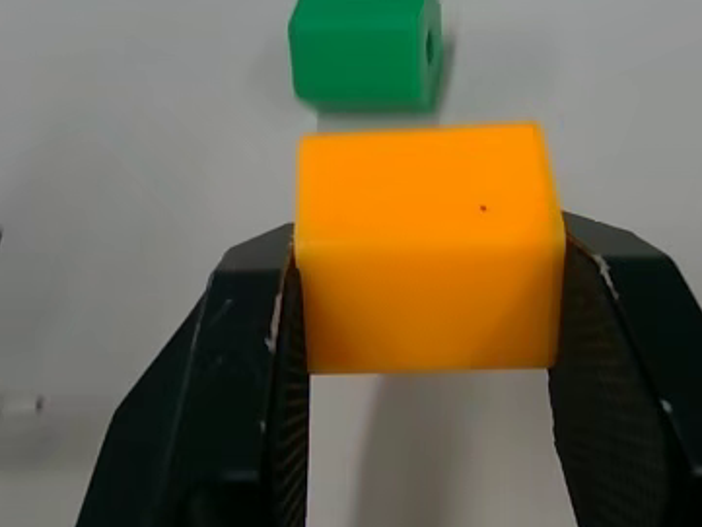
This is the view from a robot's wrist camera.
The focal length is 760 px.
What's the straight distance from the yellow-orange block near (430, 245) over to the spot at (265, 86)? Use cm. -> 13.3cm
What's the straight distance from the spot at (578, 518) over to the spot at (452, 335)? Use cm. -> 2.3cm
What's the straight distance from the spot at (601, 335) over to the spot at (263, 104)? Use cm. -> 14.2cm
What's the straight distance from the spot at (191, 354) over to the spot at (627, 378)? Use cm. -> 3.8cm
